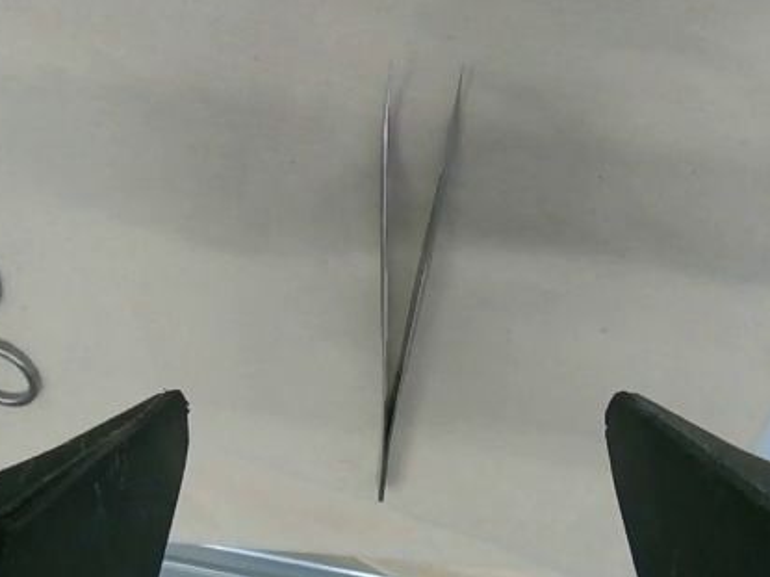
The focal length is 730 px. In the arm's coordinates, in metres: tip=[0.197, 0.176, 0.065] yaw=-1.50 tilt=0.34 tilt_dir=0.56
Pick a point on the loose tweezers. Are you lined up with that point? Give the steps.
Loose tweezers: at (422, 275)
Where the gripper would land: (431, 281)
Error right in the picture ≈ -0.002 m
Error up in the picture ≈ 0.001 m
Picture right, in the arm's axes = (cos(yaw), sin(yaw)) = (cos(-1.50), sin(-1.50)) = (0.071, -0.997)
Picture up, in the arm's axes = (-sin(yaw), cos(yaw)) = (0.997, 0.071)
Move = error right × picture right + error up × picture up = -0.002 × (0.071, -0.997) + 0.001 × (0.997, 0.071) = (0.001, 0.002) m
New position = tip + move = (0.197, 0.176) + (0.001, 0.002) = (0.198, 0.178) m
Distance to move = √(0.001² + 0.002²) = 0.002 m
Lined up (within 0.02 m)? 0.002 < 0.02, so yes
